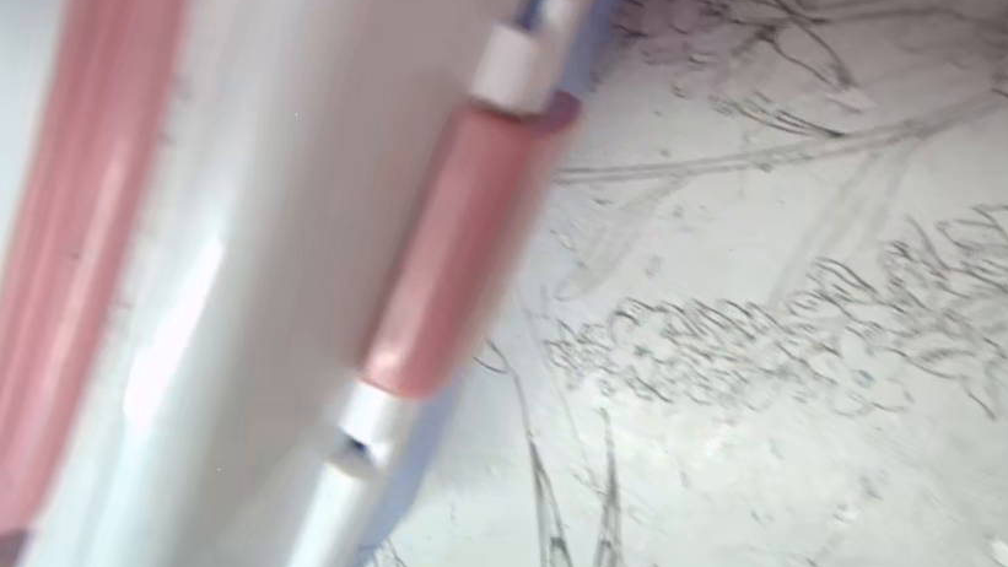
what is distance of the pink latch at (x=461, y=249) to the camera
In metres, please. 0.131 metres.
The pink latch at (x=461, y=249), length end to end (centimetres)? 5.0 centimetres.
